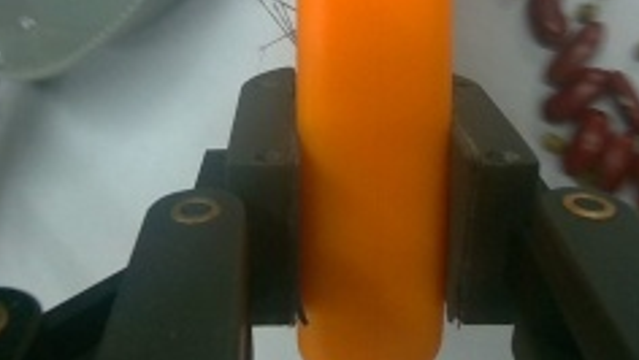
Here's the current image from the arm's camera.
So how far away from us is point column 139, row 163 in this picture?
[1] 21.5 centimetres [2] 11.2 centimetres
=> [1] 21.5 centimetres
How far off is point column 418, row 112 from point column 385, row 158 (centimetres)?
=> 0.7 centimetres
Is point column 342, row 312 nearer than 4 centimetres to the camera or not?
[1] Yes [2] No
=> [2] No
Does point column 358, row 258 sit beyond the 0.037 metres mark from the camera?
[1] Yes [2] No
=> [1] Yes
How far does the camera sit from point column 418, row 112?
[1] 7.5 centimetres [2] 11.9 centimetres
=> [1] 7.5 centimetres
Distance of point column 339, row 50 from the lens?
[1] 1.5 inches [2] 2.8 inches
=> [2] 2.8 inches
